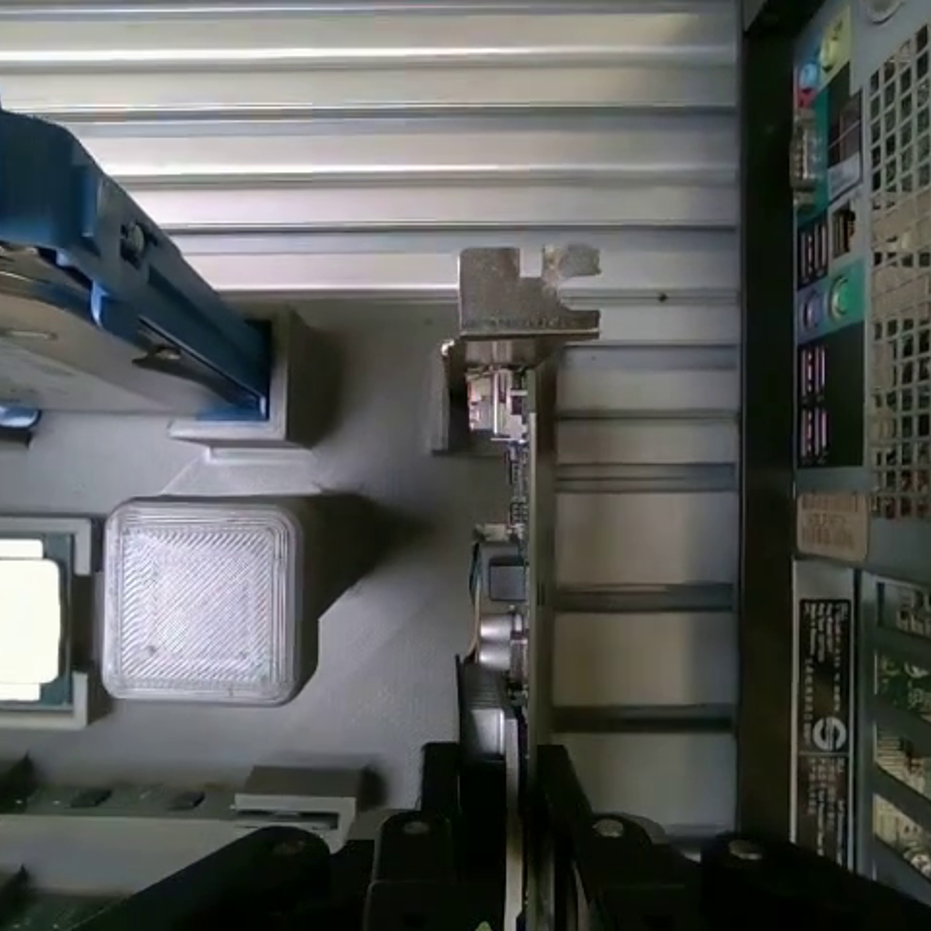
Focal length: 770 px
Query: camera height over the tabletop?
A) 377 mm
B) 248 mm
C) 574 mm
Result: B
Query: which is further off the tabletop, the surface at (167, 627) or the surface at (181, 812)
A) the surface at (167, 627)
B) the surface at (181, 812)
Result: A
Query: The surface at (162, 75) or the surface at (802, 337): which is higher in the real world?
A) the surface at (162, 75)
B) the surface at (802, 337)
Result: B
